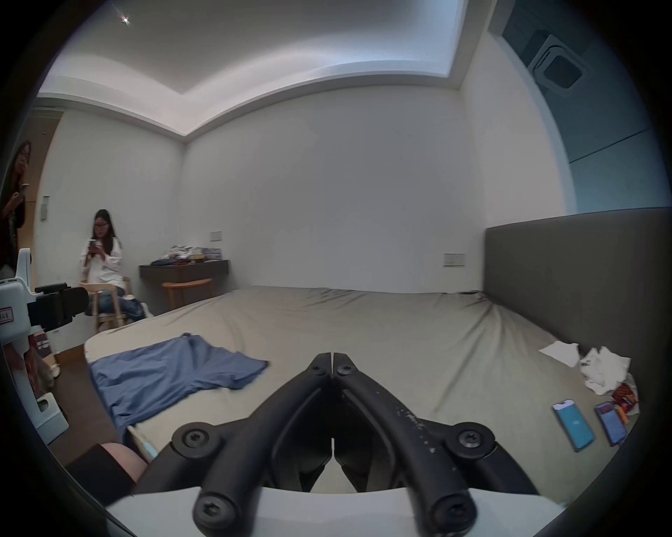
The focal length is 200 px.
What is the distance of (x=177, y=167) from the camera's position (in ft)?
5.950

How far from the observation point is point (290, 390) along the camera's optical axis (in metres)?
0.069

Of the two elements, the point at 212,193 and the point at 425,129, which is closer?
the point at 425,129

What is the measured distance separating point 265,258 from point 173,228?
1.456 meters

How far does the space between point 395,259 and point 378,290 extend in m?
0.267

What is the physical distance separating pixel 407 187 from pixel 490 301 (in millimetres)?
1001

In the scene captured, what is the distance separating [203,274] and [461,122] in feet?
8.487

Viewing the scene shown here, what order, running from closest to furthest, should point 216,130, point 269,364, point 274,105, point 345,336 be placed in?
point 269,364, point 345,336, point 274,105, point 216,130

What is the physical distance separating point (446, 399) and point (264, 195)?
1820 mm

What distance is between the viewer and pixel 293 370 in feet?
1.714

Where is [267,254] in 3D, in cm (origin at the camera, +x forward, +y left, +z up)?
(167.1, 59.7, 12.9)

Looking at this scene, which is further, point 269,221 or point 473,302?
point 269,221

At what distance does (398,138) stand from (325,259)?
1.155 metres

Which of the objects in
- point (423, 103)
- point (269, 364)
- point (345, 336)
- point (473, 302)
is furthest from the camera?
point (423, 103)

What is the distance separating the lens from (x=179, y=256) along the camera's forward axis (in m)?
1.590

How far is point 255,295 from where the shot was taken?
4.515 ft

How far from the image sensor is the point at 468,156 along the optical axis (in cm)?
119.1

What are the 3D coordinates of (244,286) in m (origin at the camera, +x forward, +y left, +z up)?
(1.776, 0.885, -0.171)

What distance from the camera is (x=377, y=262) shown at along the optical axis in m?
1.465

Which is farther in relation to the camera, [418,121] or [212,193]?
[212,193]

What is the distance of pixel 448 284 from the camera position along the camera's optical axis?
4.427 feet

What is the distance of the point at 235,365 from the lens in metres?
0.511

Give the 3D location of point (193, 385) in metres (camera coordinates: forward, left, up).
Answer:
(0.382, 0.381, -0.311)
